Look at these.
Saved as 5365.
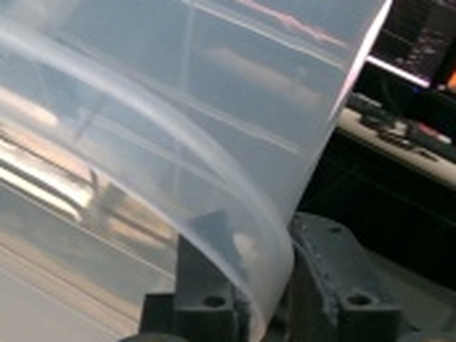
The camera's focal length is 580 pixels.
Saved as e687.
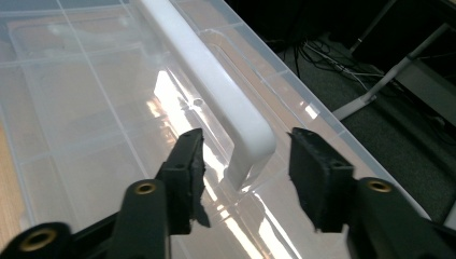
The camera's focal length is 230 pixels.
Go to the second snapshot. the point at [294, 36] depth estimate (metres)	1.564
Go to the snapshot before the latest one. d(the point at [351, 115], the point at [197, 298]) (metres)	1.268
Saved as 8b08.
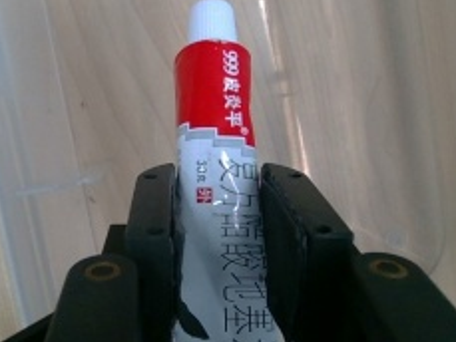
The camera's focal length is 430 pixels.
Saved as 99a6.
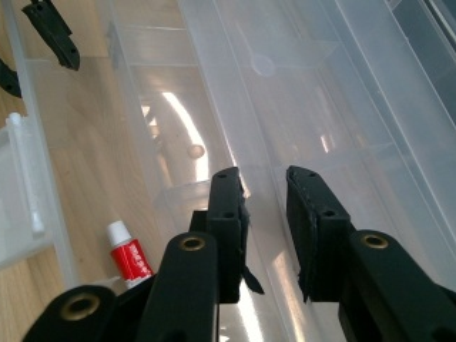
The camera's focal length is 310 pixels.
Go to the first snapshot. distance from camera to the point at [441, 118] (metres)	1.588
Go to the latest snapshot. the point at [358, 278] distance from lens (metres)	0.065
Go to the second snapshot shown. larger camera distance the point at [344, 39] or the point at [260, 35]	point at [344, 39]
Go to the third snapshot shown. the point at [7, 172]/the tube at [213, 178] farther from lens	point at [7, 172]
